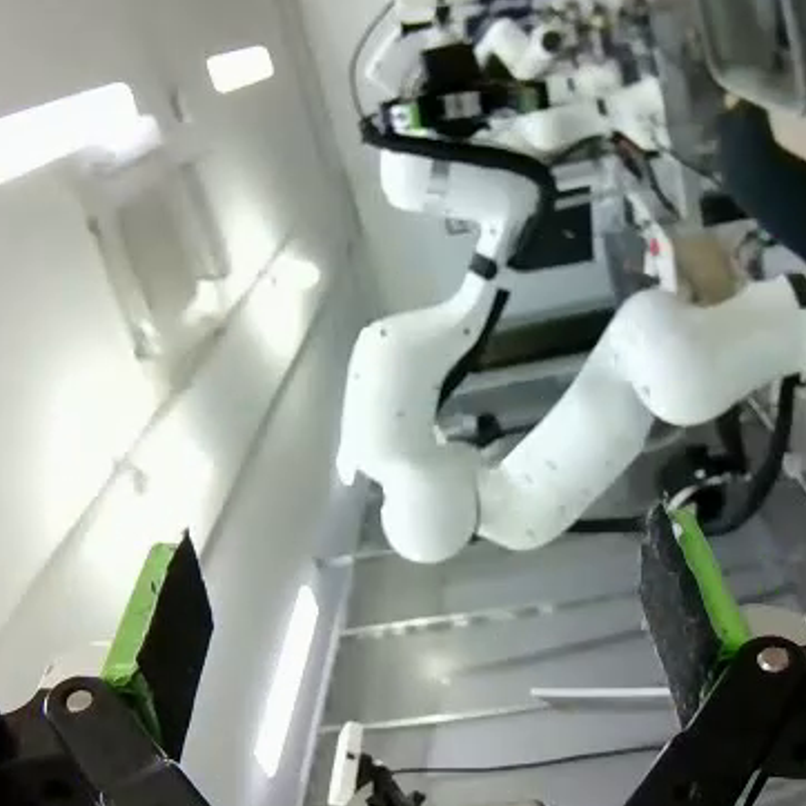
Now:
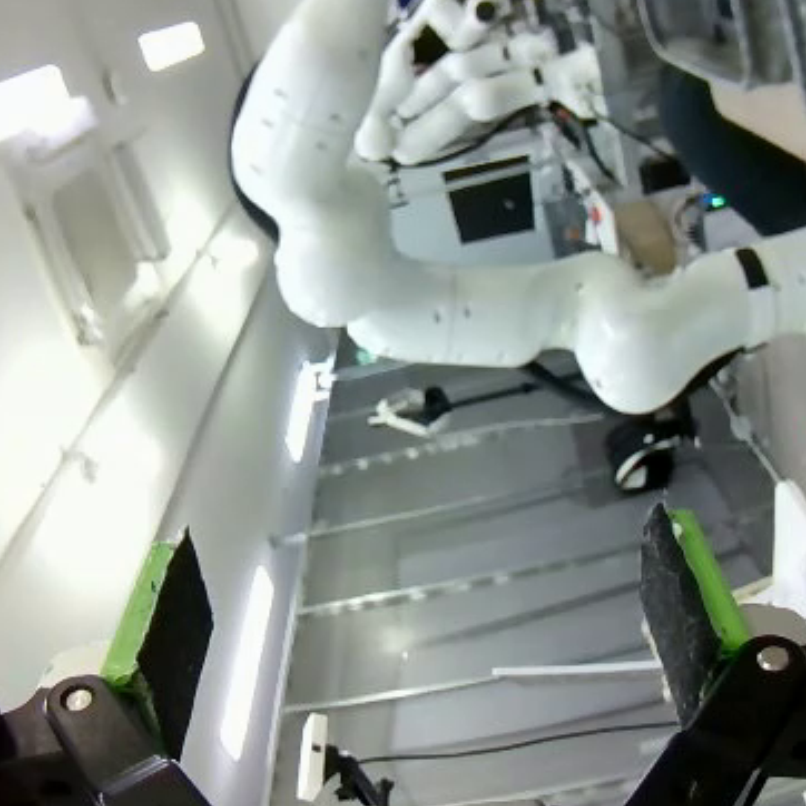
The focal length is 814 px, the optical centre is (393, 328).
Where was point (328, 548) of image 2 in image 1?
[374, 572]
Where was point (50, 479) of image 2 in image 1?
[100, 490]
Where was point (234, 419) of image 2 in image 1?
[288, 440]
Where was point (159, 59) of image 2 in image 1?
[226, 81]
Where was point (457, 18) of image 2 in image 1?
[523, 48]
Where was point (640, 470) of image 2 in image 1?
[690, 507]
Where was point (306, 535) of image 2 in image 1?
[352, 557]
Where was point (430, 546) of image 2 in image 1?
[477, 575]
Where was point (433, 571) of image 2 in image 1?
[478, 599]
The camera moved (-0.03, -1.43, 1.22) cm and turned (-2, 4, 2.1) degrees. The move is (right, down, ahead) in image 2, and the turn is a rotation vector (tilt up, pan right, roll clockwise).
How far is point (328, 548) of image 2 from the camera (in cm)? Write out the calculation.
In image 1: (374, 572)
Lens distortion: too large to triangulate
Depth: about 423.6 cm
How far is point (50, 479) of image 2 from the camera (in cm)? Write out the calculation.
In image 1: (100, 490)
Lens distortion: too large to triangulate
Depth: about 234.0 cm
